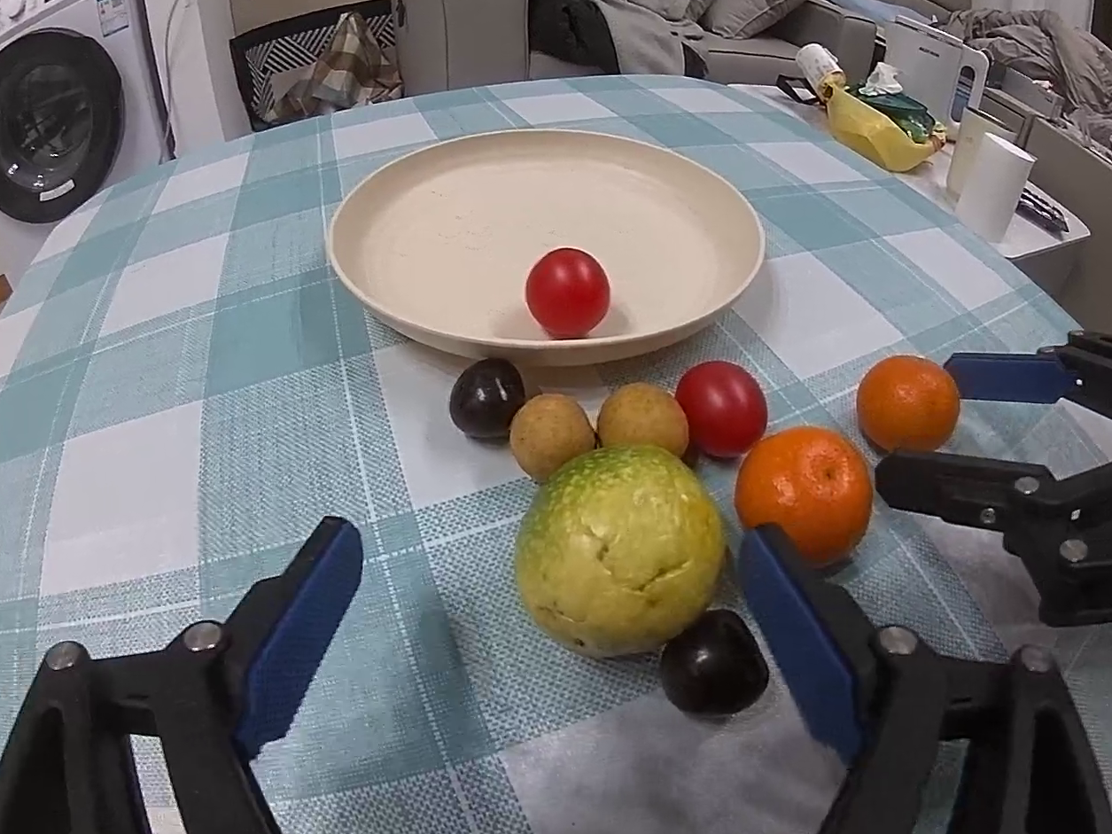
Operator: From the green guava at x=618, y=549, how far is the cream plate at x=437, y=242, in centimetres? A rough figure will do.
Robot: Around 24 cm.
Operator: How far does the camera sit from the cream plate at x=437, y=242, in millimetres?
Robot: Around 310 mm.
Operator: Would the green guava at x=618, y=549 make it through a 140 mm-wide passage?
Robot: yep
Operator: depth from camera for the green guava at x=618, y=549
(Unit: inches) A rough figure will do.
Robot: I'd say 5 in.
